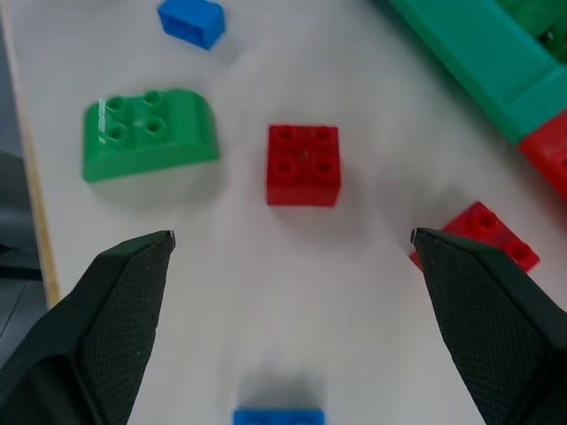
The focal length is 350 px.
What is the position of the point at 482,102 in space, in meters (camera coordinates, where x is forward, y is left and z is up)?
(0.154, -0.091, 0.049)

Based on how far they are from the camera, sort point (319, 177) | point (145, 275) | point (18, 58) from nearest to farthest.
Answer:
point (145, 275) → point (319, 177) → point (18, 58)

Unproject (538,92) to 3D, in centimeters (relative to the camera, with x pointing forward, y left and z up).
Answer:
(14.1, -10.6, 4.9)

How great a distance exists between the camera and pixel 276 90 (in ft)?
0.620

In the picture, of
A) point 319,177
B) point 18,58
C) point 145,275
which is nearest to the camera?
point 145,275

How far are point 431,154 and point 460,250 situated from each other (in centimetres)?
10.2

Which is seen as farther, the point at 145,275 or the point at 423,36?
the point at 423,36

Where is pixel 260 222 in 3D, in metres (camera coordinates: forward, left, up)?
(0.158, 0.008, -0.005)

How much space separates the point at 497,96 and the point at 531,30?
2.03 inches

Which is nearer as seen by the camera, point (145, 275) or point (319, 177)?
point (145, 275)

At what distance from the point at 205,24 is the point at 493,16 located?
0.455 feet

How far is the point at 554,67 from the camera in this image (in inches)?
5.36

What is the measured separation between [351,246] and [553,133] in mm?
92

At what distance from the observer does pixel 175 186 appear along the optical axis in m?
0.167

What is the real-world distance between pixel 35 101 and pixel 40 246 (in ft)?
0.300

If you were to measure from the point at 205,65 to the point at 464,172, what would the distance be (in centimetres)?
14.8

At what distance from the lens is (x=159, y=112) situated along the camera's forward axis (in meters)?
0.159

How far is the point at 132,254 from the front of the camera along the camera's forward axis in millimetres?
78

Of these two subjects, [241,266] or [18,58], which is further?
[18,58]

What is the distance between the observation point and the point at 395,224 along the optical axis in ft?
0.512

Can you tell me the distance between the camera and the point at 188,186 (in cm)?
16.7

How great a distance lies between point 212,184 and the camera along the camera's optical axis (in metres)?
0.167

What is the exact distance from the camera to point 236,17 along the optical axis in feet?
0.700
